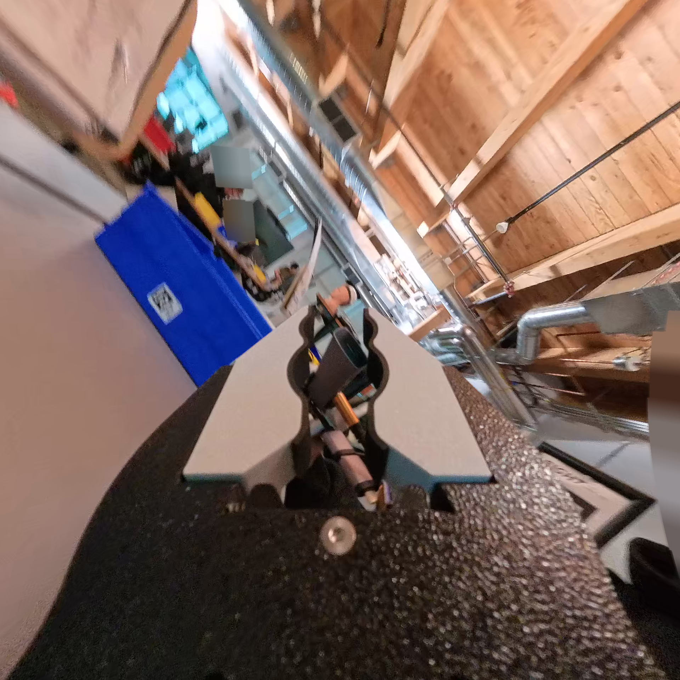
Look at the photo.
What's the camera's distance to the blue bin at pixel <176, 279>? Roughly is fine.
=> It's about 37 cm away.
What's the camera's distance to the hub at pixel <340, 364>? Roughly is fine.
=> It's about 15 cm away.
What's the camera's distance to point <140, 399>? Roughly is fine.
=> It's about 26 cm away.
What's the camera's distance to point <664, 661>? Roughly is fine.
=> It's about 24 cm away.
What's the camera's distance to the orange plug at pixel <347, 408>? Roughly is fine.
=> It's about 19 cm away.
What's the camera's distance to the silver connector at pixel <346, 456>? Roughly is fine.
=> It's about 19 cm away.
